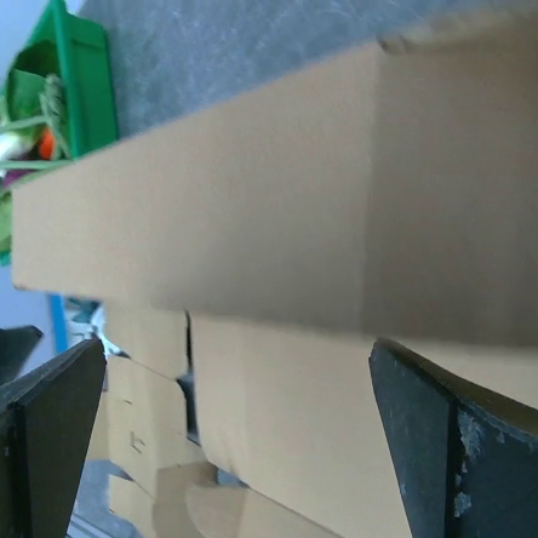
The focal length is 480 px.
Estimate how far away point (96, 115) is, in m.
0.529
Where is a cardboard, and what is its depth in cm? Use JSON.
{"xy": [429, 196], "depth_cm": 8.6}
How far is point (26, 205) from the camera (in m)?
0.262
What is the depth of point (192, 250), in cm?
13.8
